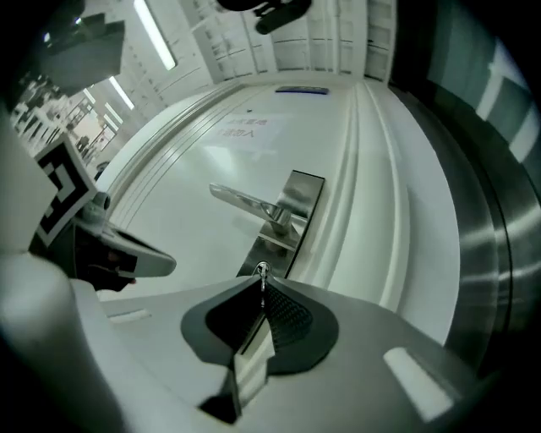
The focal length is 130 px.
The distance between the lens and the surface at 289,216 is 155 millimeters.
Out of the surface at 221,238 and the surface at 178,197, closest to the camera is the surface at 221,238.
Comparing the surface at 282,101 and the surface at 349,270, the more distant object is the surface at 282,101.
